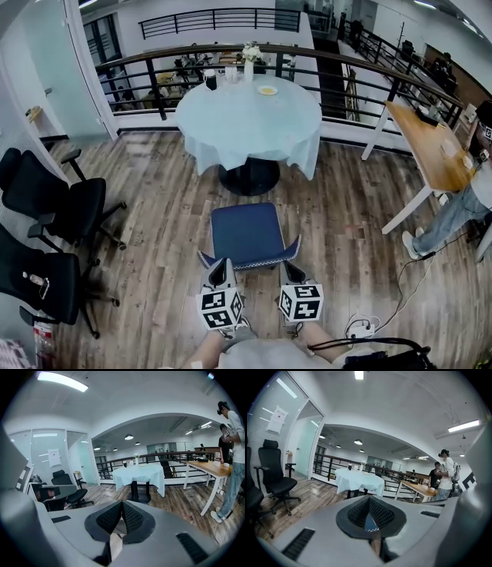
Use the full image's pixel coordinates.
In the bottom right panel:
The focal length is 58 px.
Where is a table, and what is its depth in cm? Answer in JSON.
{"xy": [357, 479], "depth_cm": 81.7}
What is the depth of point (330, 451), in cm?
549.5
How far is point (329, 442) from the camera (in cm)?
401.0
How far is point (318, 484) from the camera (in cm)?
149.7
